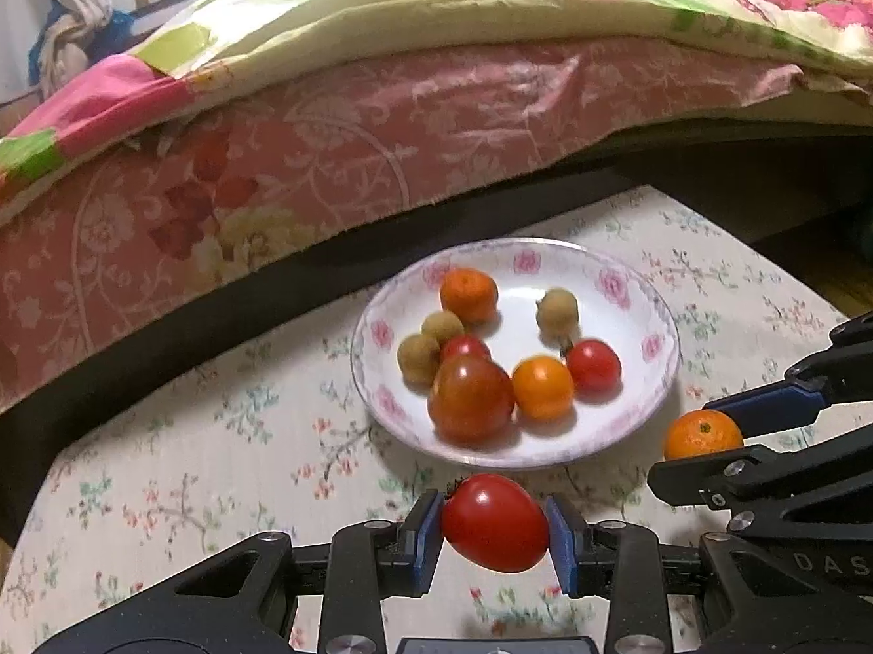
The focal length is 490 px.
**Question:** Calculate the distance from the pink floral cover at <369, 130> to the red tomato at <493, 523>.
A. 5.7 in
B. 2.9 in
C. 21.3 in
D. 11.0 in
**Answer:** D.

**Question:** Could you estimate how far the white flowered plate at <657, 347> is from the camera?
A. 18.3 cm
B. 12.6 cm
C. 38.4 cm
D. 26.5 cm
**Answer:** D.

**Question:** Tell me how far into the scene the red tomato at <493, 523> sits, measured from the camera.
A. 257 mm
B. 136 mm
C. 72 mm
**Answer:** B.

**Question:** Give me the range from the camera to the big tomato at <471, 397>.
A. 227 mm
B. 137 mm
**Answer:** A.

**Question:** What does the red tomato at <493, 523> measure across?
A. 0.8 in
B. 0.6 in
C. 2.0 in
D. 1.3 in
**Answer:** D.

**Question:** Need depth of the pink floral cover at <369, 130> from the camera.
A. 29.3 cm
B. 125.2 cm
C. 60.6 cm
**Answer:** A.

